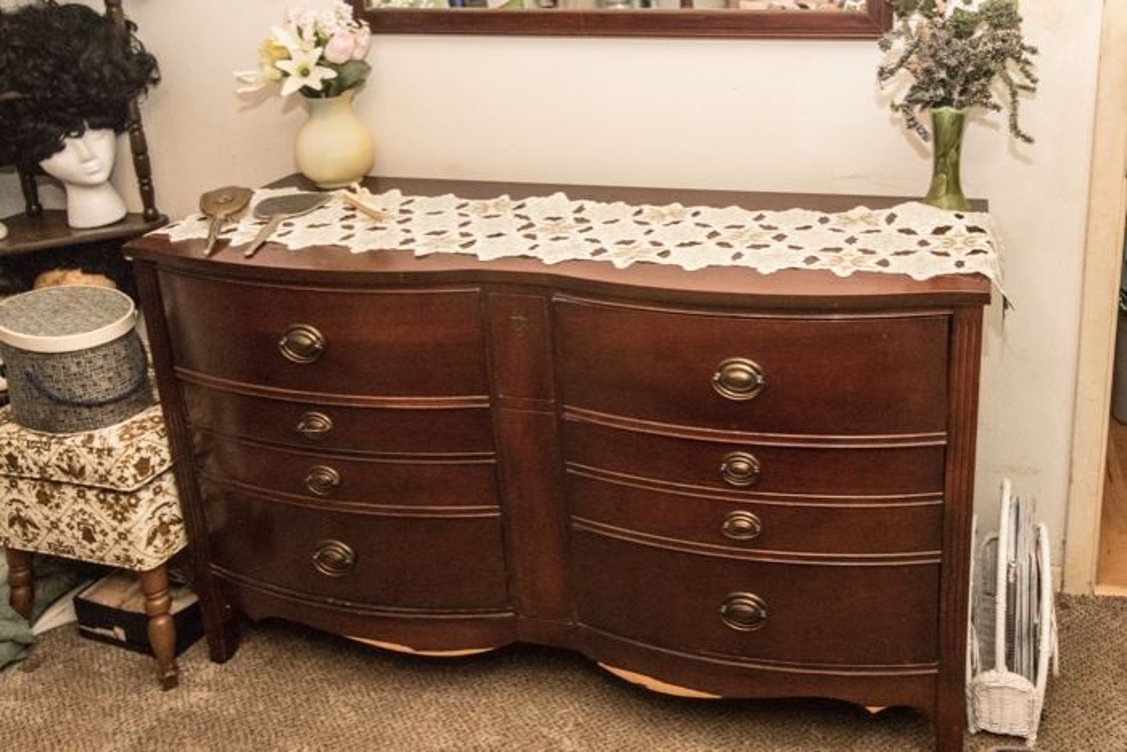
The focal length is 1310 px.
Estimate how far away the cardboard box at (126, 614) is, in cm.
286.5
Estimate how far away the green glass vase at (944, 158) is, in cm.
235.4
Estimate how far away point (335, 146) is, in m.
2.746
